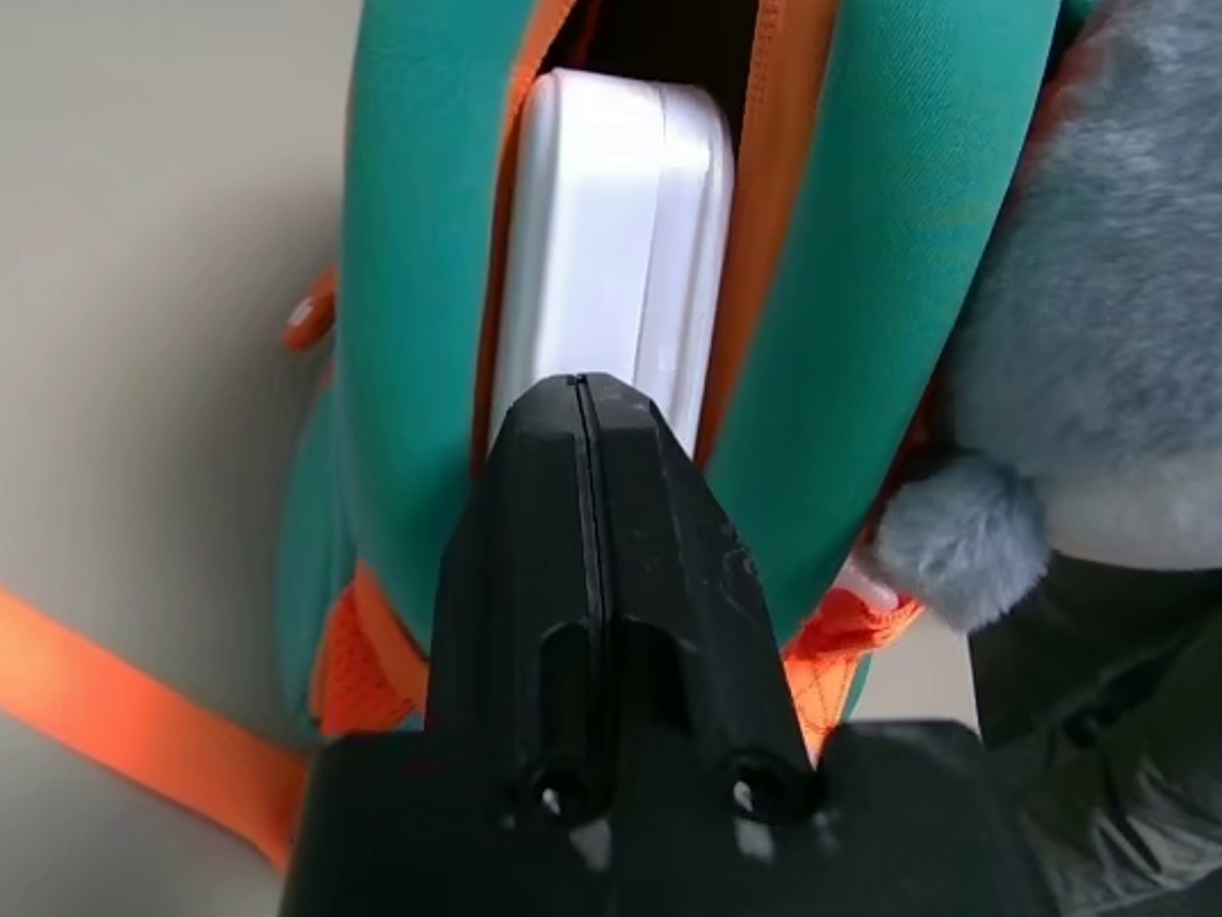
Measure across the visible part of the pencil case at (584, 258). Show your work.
True span ≈ 2.8 cm
Endpoints: (509, 249), (720, 275)
Span in the image = √((720 - 509)² + (275 - 249)²) = 213 px
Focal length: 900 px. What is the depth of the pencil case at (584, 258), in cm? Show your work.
Depth = focal length · true span / span in the image = 900 · 2.8 / 213 = 11.8 cm
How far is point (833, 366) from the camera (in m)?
0.114
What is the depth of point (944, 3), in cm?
10.2
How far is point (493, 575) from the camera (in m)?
0.082
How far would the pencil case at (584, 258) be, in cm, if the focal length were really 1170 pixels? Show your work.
Depth = focal length · true span / span in the image = 1170 · 2.8 / 213 = 15.4 cm
